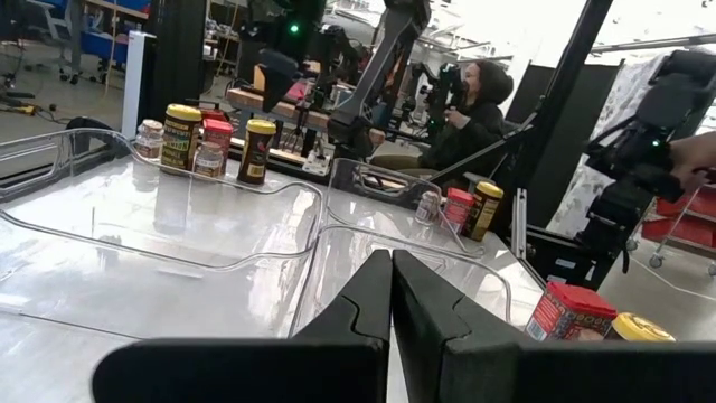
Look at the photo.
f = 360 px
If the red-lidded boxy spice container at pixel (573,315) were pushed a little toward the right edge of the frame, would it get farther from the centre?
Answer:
yes
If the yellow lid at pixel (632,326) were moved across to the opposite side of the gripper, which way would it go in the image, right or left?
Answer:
left
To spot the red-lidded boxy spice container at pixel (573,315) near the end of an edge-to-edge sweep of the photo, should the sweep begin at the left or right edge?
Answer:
left
